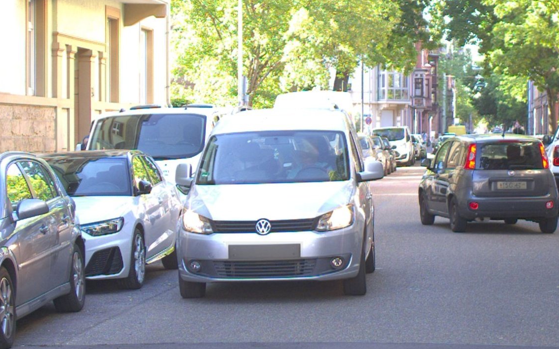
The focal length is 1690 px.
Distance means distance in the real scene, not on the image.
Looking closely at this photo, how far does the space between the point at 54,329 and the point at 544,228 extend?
1441 cm

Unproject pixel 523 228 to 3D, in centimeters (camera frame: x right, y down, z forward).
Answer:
(385, 84, 2681)

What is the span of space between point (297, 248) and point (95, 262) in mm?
1826

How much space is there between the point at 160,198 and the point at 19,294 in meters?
5.78

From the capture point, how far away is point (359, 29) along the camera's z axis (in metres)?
57.7

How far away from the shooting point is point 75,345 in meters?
12.7

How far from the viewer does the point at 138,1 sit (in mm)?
37535

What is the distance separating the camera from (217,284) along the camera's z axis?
16066 millimetres

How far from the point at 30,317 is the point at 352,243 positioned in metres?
3.87

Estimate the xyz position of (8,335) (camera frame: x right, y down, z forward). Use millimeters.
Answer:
(-1915, 1129, 11933)

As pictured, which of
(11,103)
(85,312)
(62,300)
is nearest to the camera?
(62,300)

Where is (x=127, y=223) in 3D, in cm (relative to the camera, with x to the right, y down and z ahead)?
(-151, 49, 1681)

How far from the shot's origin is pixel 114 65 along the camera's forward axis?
115 feet

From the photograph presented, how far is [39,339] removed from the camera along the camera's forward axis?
12961 mm

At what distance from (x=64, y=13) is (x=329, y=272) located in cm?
1685

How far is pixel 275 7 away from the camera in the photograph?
61782mm

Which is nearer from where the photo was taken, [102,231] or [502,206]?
[102,231]

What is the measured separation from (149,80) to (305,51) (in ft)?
65.6

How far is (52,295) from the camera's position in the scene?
13.3 m

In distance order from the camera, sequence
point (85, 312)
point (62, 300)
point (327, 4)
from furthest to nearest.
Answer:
1. point (327, 4)
2. point (85, 312)
3. point (62, 300)

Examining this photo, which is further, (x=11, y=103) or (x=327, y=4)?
(x=327, y=4)

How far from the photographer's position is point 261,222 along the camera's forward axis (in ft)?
51.3

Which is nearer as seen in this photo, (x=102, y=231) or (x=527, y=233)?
(x=102, y=231)
